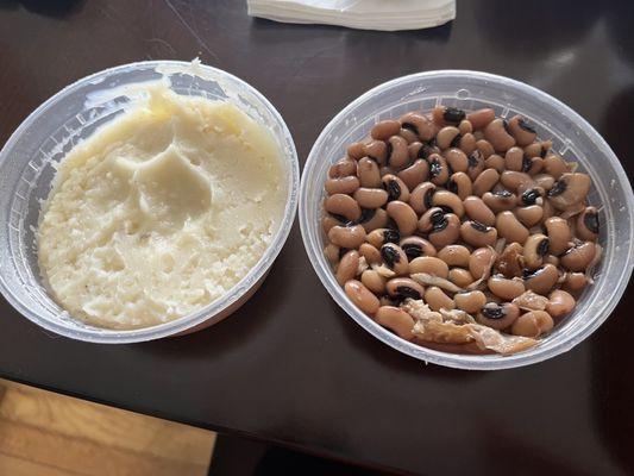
Operator: Need depth of the mashed potato from the camera.
Options: 74.8 inches | 24.6 inches | 14.1 inches | 42.9 inches
Robot: 14.1 inches
Operator: Measure how far the black-eyed pea located at 532,324 and the brown bean located at 396,321 are from each other.
Options: 1.8 inches | 0.7 inches | 1.2 inches | 0.5 inches
Robot: 1.8 inches
Operator: How far is the spot at 358,390 located from the mashed potato located at 159,211?
Options: 1.3 inches | 0.8 inches | 3.9 inches | 2.3 inches
Robot: 3.9 inches
Operator: distance camera the black-eyed pea located at 532,324
Options: 13.0 inches | 21.1 inches | 8.0 inches
Robot: 13.0 inches
